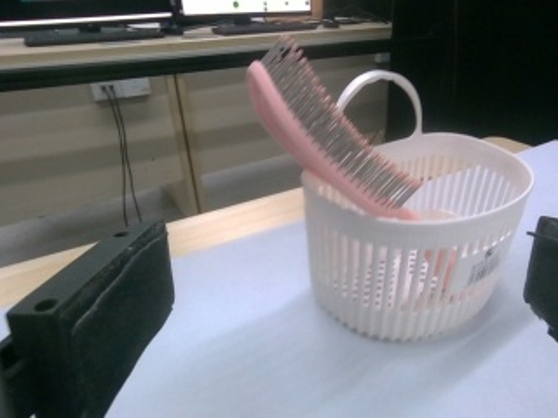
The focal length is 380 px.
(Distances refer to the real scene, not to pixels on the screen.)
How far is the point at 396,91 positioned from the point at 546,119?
0.50 meters

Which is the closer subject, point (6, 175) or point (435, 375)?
point (435, 375)

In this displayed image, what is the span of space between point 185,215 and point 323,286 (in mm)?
1486

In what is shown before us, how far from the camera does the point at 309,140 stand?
18.5 centimetres

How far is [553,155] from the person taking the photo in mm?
502

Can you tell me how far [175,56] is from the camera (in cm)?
95.5

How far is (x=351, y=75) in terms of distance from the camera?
166.5 cm

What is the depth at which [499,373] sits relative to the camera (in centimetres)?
22.3

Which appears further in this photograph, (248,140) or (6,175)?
(248,140)

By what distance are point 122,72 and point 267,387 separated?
35.21 inches

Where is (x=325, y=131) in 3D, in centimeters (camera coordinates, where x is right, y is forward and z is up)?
(2.3, 18.9, 3.9)

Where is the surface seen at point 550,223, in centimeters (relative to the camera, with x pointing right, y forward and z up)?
(5.8, 7.5, -0.3)

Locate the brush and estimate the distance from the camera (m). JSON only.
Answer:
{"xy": [325, 141], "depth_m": 0.190}

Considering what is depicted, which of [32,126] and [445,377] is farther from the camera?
[32,126]

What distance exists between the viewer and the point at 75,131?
124.7 cm

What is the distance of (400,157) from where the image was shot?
0.30 meters

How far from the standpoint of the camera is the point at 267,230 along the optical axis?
0.38m

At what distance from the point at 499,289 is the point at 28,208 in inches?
55.20

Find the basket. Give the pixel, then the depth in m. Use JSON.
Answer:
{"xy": [415, 249], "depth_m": 0.203}
